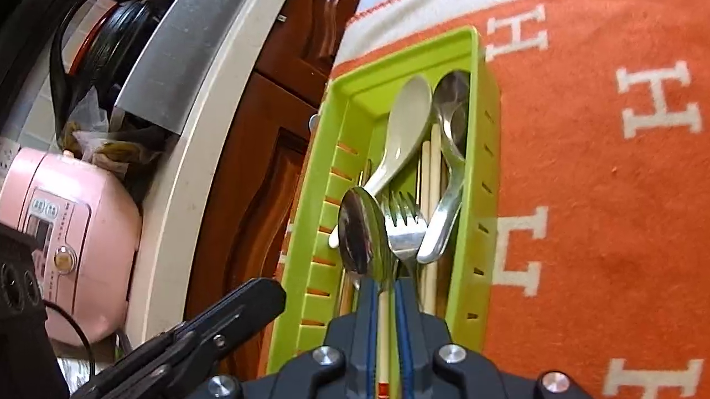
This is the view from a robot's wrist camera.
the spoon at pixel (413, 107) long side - 0.076 meters
